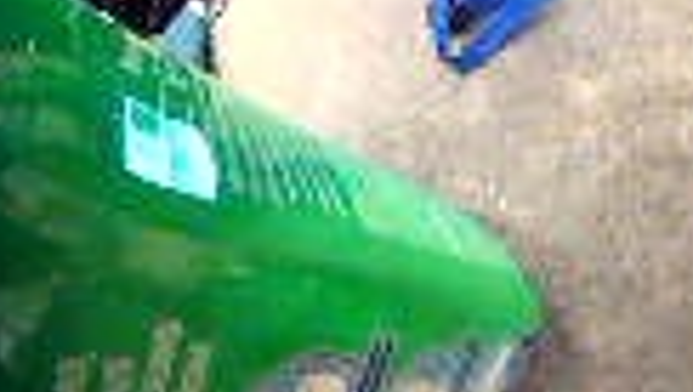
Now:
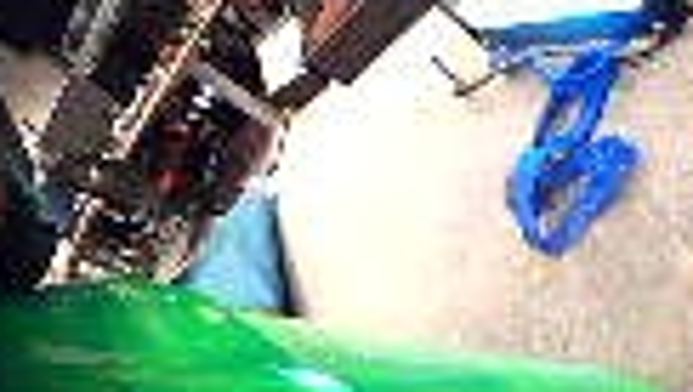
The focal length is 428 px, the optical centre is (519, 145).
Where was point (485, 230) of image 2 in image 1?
[405, 46]
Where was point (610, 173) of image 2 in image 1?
[529, 4]
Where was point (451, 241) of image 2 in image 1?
[371, 59]
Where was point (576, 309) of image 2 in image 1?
[471, 121]
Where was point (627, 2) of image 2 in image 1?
out of view
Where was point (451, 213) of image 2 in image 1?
[376, 33]
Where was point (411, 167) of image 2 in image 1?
out of view
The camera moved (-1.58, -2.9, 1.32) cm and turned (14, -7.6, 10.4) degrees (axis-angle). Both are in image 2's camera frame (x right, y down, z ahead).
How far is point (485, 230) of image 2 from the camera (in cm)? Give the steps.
Same point in image 1: (405, 46)
Lens distortion: small
Without the rotation = (405, 46) rotated by (-14, 7.6, -10.4) degrees = (460, 169)
Shift in y = 169 − 230 = -61 px
Pixels from centre = 169 − 145 = 24 px
Depth = (focal length × move down − pixels from centre × move ahead) ÷ shift = (428 × (-2.9) − 24 × 1.32) ÷ (-61) = (-1241.2 − 31.68) ÷ (-61) = -1272.88 ÷ (-61) = 20.9 cm
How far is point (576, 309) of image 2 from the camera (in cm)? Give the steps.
Same point in image 1: (471, 121)
Lens distortion: too large to triangulate
Depth by eye ≈ 16.1 cm
